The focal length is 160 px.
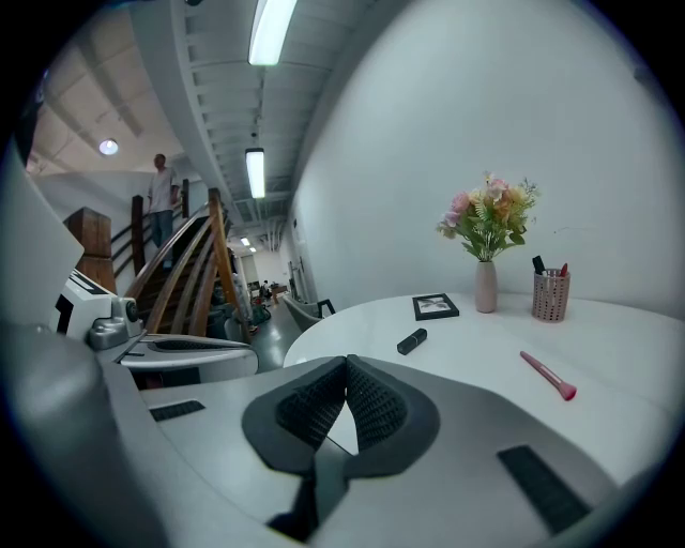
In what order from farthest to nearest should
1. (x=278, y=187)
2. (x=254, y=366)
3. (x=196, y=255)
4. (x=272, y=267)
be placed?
(x=272, y=267)
(x=278, y=187)
(x=196, y=255)
(x=254, y=366)

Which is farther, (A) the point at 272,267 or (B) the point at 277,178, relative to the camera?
(A) the point at 272,267

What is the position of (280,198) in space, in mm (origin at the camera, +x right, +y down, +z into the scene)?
(-1391, -1617, 3195)

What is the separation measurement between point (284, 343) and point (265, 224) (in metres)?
3.188

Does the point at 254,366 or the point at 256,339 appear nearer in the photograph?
the point at 254,366

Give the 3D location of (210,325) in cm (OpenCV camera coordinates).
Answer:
(-139.7, 54.7, 134.9)

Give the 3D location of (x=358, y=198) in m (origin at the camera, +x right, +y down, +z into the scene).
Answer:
(0.088, -0.517, 1.061)

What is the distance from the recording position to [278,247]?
13.973ft

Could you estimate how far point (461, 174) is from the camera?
0.443 m

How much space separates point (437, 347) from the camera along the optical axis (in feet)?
0.946

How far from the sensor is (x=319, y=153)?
1464 millimetres

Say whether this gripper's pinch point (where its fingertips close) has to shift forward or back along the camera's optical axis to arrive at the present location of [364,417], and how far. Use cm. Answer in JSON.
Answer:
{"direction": "back", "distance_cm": 2.8}

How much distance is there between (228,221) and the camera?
3307 millimetres

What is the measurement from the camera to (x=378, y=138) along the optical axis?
0.736 metres

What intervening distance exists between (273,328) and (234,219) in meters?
2.843

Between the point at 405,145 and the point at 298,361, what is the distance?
0.926 meters

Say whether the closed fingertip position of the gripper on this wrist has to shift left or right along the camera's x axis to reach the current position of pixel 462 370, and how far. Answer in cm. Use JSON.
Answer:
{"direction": "right", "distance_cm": 19.9}

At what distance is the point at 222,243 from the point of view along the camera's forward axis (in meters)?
2.074

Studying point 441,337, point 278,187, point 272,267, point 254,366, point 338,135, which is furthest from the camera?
point 272,267

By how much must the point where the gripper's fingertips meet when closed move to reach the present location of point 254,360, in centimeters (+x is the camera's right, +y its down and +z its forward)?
(-6.9, 2.0, 0.9)

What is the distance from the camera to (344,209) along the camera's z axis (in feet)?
4.171

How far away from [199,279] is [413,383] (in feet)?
7.563

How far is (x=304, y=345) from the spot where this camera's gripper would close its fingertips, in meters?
0.360

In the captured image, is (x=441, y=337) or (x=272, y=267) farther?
(x=272, y=267)

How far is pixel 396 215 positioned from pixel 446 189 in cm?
30.0

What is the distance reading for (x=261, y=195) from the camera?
2526mm

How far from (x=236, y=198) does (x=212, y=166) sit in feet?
4.439
